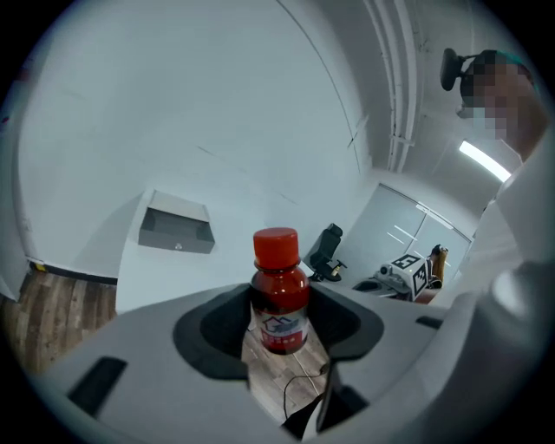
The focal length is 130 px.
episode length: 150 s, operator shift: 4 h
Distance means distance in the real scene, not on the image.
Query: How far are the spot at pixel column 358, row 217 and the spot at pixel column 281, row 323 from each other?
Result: They're about 274.6 cm apart.
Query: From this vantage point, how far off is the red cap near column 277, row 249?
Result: Estimated at 9.5 cm.
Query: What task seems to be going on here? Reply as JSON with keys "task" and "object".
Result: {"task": "holding or moving an item with the gripper", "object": "small red bottle"}
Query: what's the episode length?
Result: The episode length is 150 s.
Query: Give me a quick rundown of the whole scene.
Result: A gripper with dark fingertips is holding a small red bottle in the middle of a fisheye view. Behind it are a white surface with a grey open box, white walls and a wood-look floor. On the right there's a person with a blurred face and a white device with black-and-white markers on it.
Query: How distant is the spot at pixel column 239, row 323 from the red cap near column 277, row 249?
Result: It's about 7.0 cm.
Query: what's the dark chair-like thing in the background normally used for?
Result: It looks like an office chair, which is normally used for sitting at a desk.
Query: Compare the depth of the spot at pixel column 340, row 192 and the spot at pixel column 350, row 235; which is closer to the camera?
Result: The spot at pixel column 340, row 192 is in front.
